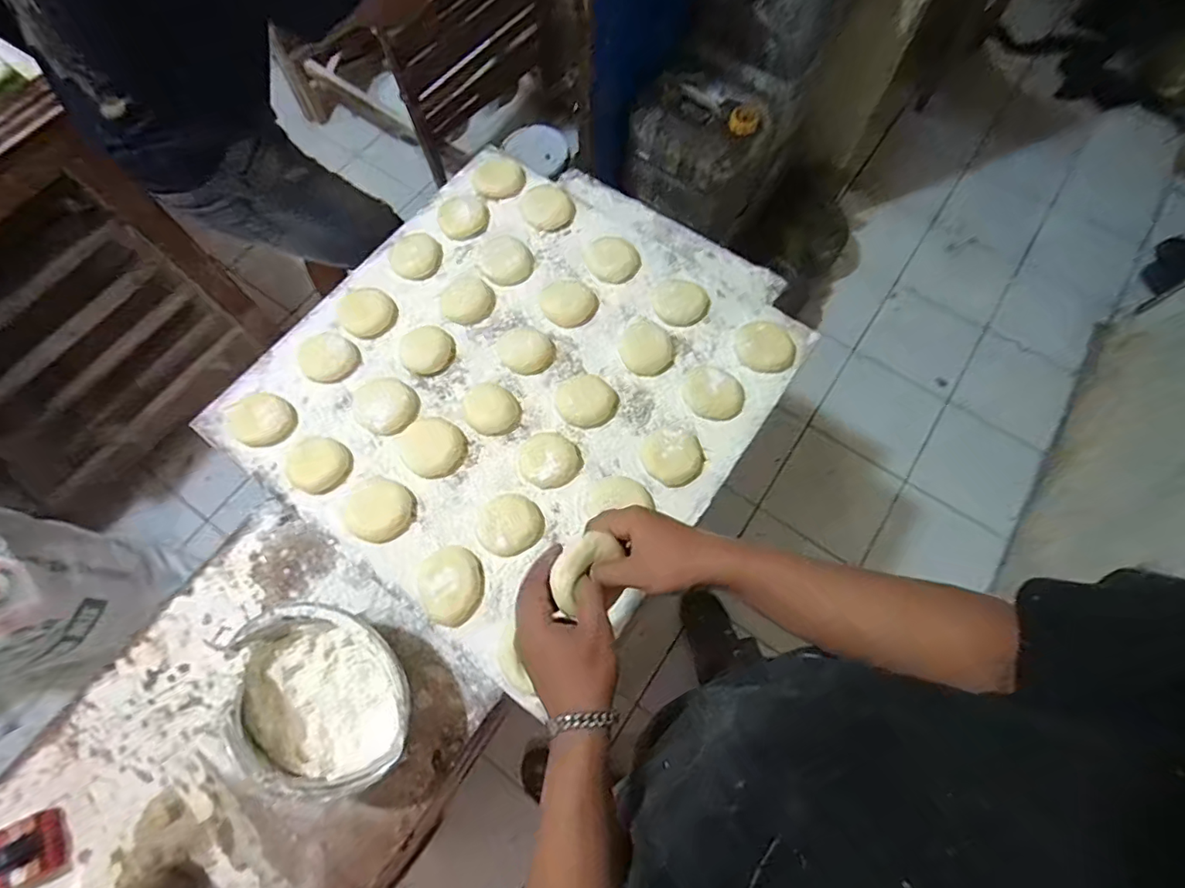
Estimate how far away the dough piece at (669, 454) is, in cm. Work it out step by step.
Opposite edges: (640, 458), (705, 458)
Physical size ≈ 7.8 cm
Size in pixels = 705 − 640 = 65 px
Focal length ≈ 550 px
Distance = focal length × physical size ÷ size in pixels = 550 × 7.8 ÷ 65 = 66.0 cm
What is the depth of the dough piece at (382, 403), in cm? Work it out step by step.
Opposite edges: (351, 406), (420, 406)
Physical size ≈ 8.4 cm
Size in pixels = 420 − 351 = 69 px
Distance = focal length × physical size ÷ size in pixels = 550 × 8.4 ÷ 69 = 67.0 cm
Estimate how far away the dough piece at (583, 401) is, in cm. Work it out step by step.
Opposite edges: (555, 401), (619, 401)
Physical size ≈ 8.1 cm
Size in pixels = 619 − 555 = 64 px
Distance = focal length × physical size ÷ size in pixels = 550 × 8.1 ÷ 64 = 69.6 cm
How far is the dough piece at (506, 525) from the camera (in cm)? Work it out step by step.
Opposite edges: (476, 525), (545, 525)
Physical size ≈ 7.8 cm
Size in pixels = 545 − 476 = 69 px
Distance = focal length × physical size ÷ size in pixels = 550 × 7.8 ÷ 69 = 62.2 cm
